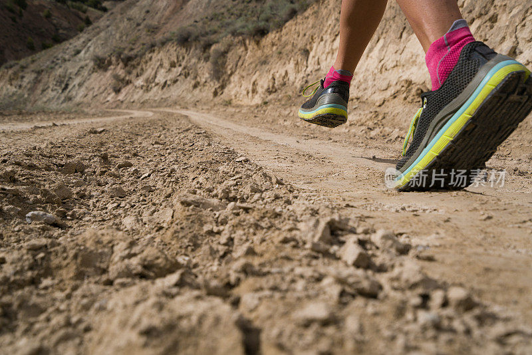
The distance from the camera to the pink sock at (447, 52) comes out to 45.6 cm.
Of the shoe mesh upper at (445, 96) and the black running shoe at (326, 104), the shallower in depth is the shoe mesh upper.
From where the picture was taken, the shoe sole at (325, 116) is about 72.2 cm away.
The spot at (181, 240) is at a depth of 37.4 cm.
